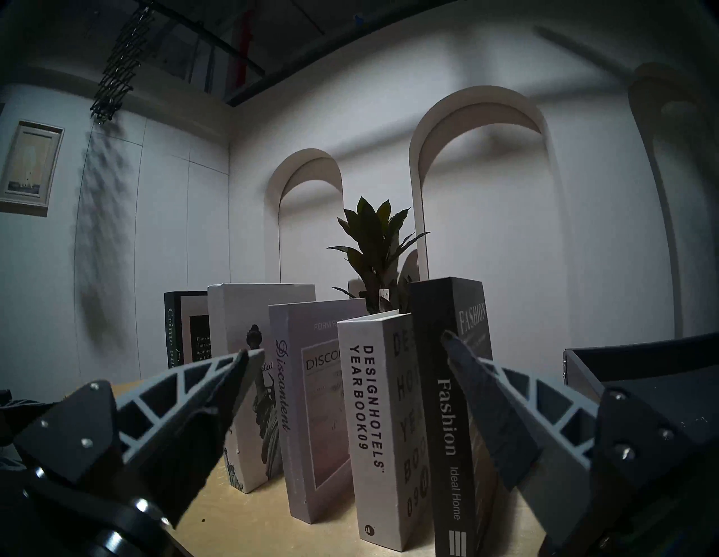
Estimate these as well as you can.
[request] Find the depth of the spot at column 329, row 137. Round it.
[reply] Around 2.0m.
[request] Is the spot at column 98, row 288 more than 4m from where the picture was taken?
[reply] no
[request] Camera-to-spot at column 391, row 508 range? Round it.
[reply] The spot at column 391, row 508 sits about 0.2m away.
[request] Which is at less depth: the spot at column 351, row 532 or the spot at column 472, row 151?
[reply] The spot at column 351, row 532 is closer.
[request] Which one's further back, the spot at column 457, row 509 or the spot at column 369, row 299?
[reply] That would be the spot at column 369, row 299.
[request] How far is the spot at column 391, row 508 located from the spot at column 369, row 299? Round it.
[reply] Looks like 1.3m.
